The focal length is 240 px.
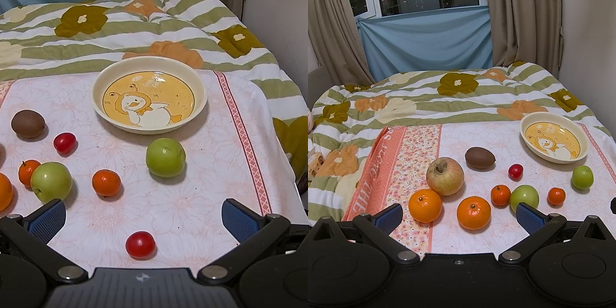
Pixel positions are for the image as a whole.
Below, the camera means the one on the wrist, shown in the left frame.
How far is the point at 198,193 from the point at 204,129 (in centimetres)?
11.7

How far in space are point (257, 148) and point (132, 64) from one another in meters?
0.28

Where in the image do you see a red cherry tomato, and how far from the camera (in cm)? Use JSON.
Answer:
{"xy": [140, 245], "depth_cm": 26.0}

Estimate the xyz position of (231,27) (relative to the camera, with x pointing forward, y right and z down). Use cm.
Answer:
(95.2, 35.2, -56.1)

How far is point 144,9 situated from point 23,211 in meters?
1.12

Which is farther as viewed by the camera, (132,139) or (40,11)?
(40,11)

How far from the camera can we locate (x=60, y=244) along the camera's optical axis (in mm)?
278

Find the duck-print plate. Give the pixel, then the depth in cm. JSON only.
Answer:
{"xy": [199, 95], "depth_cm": 41.5}

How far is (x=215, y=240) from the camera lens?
0.945ft

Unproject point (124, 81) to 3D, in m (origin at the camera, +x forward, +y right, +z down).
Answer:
(0.456, -0.056, -0.140)

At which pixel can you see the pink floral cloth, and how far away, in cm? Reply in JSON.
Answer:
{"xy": [171, 204], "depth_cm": 31.7}

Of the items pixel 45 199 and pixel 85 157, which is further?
pixel 85 157

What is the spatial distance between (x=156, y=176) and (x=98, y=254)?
0.13 metres

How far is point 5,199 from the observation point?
0.28 metres

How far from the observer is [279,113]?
2.166 feet

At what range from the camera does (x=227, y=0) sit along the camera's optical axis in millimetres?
1294

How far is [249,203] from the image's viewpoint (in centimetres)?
31.8

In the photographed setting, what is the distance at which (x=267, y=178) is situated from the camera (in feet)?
1.11

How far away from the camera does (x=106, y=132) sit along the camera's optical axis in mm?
389

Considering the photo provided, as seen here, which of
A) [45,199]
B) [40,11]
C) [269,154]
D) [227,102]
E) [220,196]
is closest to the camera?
[45,199]
